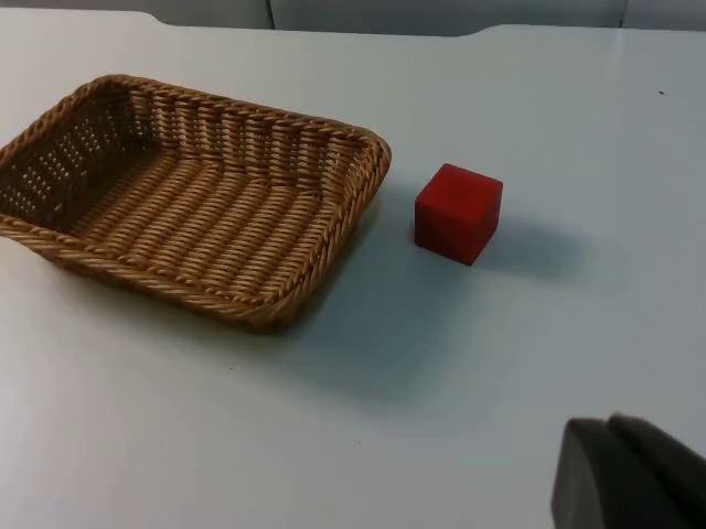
pixel of the red cube: (x=457, y=213)
